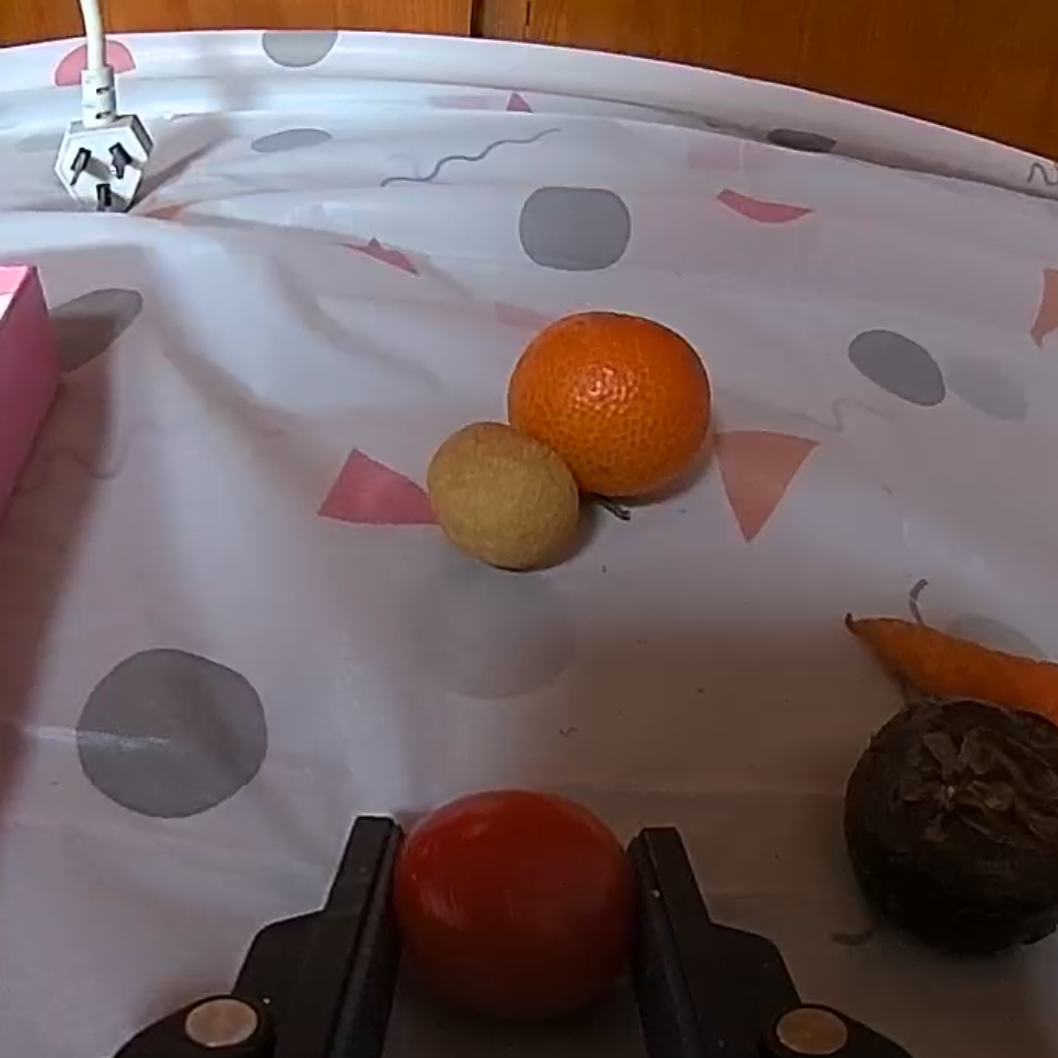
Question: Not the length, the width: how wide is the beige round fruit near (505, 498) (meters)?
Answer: approx. 0.028m

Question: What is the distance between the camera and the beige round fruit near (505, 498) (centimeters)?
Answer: approx. 15.6cm

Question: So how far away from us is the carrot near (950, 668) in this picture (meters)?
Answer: approx. 0.154m

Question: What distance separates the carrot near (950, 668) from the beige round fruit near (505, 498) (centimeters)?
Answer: approx. 8.5cm

